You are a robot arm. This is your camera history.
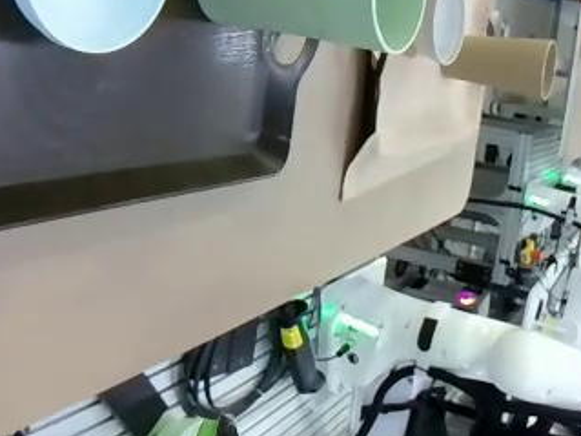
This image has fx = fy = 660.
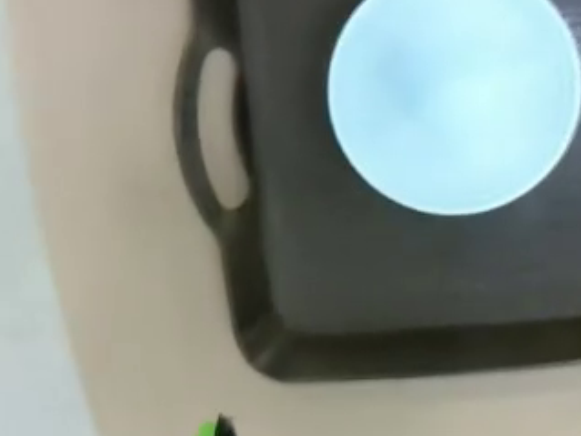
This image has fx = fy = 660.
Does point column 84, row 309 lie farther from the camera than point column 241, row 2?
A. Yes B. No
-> A. Yes
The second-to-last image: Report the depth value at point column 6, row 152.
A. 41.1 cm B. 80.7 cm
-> A. 41.1 cm
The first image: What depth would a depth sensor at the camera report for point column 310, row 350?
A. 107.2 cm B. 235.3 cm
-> A. 107.2 cm
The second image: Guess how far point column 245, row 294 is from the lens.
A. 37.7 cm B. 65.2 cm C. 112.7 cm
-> A. 37.7 cm
